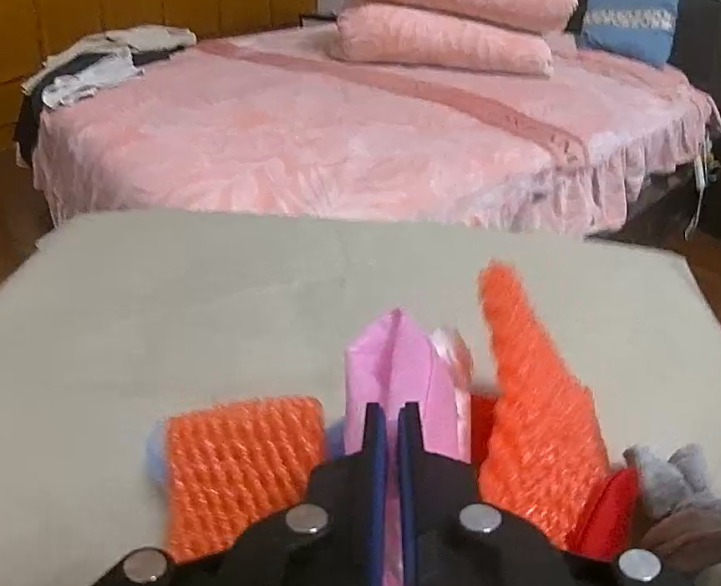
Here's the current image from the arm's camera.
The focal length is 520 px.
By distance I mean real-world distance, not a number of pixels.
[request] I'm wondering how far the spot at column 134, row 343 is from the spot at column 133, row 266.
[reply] 9.9cm
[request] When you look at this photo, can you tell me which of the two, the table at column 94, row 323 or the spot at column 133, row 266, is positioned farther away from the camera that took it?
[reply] the spot at column 133, row 266
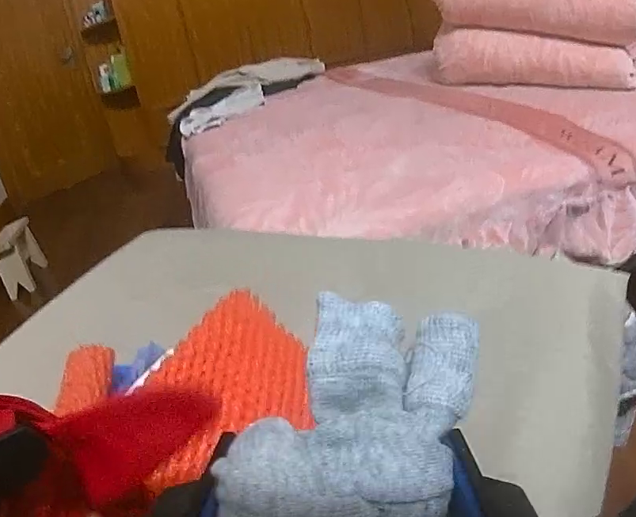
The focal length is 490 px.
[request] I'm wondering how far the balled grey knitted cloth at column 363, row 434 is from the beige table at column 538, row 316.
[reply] 29.1cm
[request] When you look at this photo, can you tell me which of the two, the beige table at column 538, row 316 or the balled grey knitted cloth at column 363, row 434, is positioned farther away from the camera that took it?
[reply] the beige table
